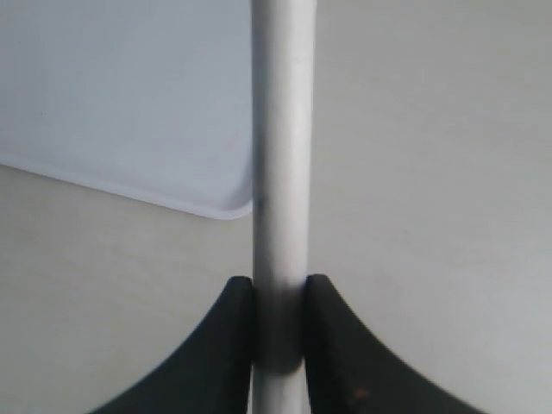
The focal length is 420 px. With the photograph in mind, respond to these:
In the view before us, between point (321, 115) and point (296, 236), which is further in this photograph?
point (321, 115)

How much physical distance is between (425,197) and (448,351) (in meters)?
0.11

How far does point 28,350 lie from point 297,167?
0.899ft

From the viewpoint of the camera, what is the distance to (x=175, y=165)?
11.74 inches

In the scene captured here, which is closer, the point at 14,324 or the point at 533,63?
the point at 14,324

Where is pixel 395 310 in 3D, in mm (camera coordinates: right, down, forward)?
(84, 83, 297)

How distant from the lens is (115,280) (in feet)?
0.95

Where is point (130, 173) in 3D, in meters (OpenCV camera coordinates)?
(-0.100, -0.012, 0.296)

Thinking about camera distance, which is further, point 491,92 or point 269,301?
point 491,92

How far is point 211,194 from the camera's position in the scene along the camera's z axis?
0.975ft

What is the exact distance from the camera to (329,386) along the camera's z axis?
0.07 meters

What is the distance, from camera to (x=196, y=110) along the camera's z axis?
0.30 metres

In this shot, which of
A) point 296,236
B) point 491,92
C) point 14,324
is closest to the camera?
point 296,236

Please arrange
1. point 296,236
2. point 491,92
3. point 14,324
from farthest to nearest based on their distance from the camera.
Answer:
point 491,92 → point 14,324 → point 296,236

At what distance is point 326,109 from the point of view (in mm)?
307

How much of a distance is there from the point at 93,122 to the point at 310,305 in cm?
25.1

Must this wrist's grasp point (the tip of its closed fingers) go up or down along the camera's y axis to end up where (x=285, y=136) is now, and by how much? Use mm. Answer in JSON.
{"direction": "up", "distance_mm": 46}

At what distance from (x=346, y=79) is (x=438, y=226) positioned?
0.407 feet

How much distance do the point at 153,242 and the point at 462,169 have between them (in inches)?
8.86

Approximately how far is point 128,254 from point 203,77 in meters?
0.14

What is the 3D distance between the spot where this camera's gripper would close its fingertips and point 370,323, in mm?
195

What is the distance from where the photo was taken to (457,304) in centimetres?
29.9

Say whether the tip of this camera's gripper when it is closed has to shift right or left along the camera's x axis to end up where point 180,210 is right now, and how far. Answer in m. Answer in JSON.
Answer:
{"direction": "left", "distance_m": 0.067}

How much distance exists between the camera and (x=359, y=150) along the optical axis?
306 mm

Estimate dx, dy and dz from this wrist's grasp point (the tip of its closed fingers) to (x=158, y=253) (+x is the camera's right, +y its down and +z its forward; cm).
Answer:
(-8.2, 0.9, 17.4)

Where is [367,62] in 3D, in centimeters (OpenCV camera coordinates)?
(6.8, -9.4, 31.2)

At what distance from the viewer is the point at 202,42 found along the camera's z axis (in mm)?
307
